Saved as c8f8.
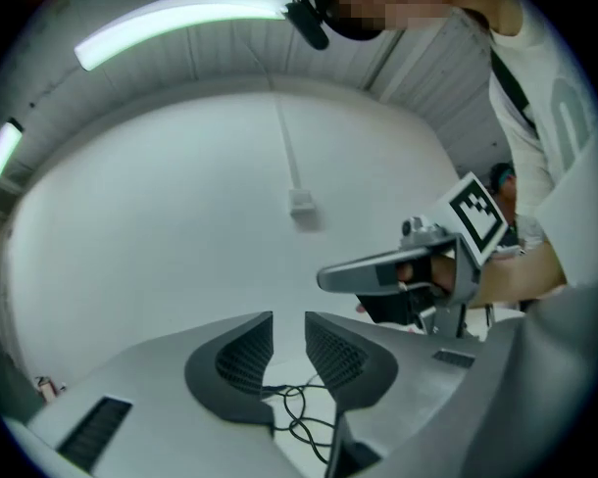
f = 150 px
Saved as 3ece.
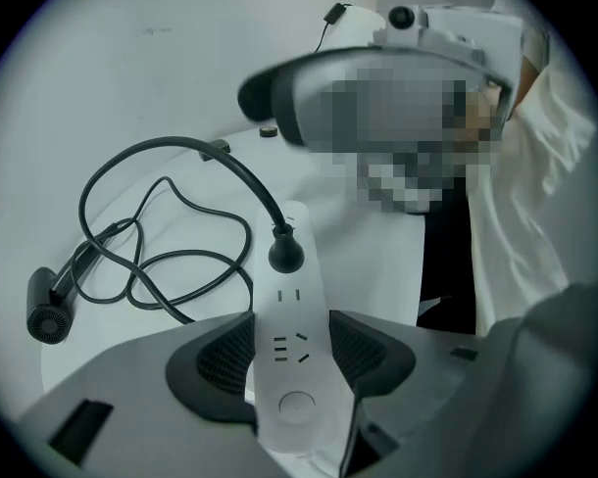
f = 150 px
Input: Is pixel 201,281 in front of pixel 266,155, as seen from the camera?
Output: yes
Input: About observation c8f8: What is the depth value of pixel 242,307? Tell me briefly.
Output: Close to 0.442m.
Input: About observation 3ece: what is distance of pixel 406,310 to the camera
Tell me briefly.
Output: It's 0.127m away.
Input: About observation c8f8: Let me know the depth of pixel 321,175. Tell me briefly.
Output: Approximately 0.623m.
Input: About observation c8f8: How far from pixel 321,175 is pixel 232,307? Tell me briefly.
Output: Estimated: 0.627m.
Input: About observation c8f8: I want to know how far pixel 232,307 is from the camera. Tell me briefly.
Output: Pixel 232,307 sits about 0.434m away.
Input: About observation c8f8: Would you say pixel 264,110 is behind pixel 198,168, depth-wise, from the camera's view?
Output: yes
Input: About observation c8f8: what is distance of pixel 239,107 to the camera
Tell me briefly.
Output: Maybe 0.619m.
